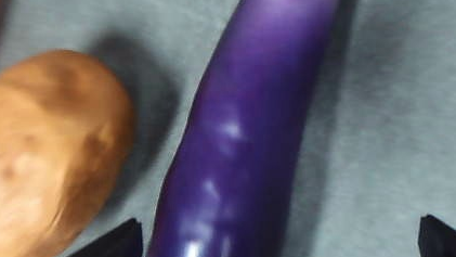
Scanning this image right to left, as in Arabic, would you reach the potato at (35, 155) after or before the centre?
after
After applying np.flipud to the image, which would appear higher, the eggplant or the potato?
the eggplant
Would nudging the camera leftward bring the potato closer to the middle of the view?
yes
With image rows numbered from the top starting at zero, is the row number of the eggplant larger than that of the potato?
yes
